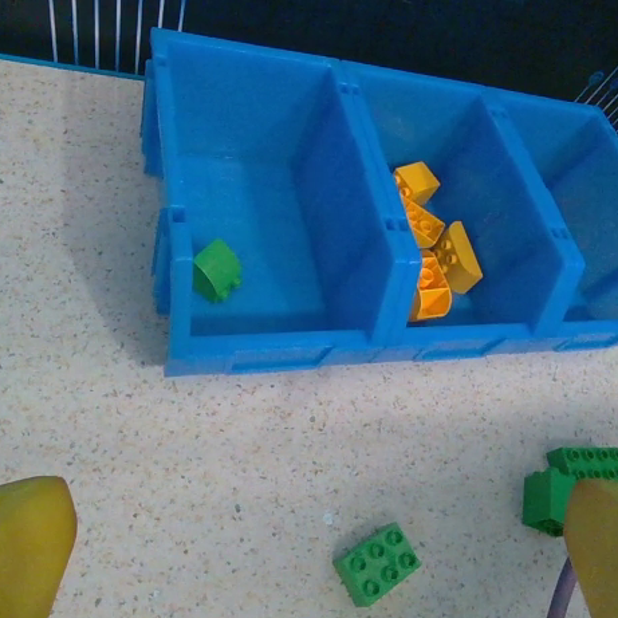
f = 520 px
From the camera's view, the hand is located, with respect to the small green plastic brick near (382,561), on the left.
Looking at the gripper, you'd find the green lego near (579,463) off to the right in this shot.
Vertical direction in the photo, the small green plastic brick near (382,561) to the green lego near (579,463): up.
